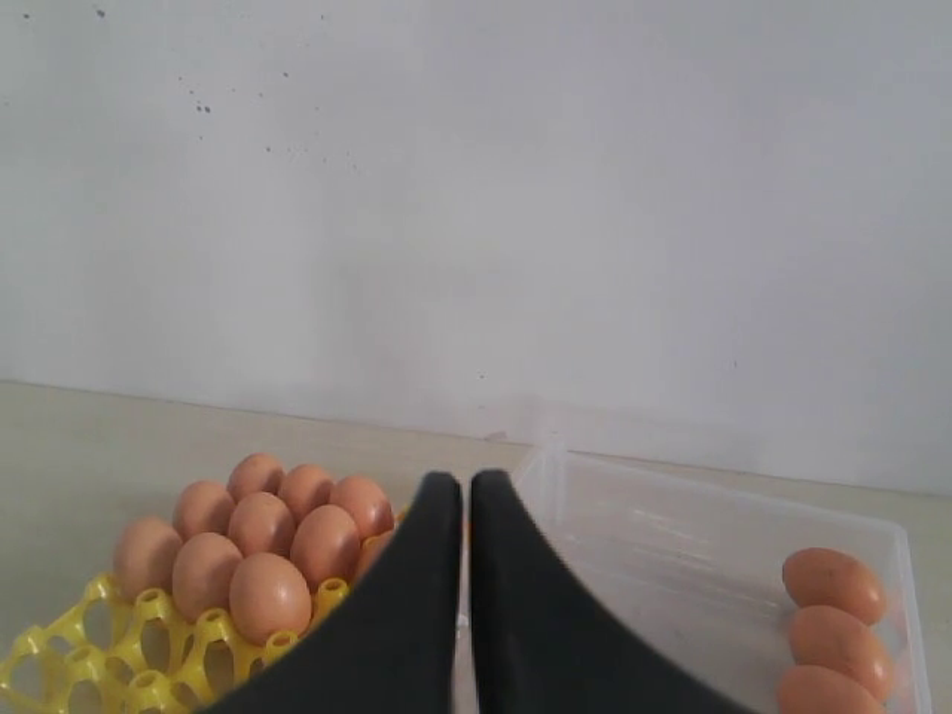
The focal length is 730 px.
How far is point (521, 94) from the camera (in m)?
0.607
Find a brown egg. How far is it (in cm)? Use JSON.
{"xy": [269, 598], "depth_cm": 41.8}
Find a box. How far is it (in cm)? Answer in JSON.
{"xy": [682, 557], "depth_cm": 54.9}
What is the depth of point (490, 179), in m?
0.641
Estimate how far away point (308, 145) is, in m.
0.682
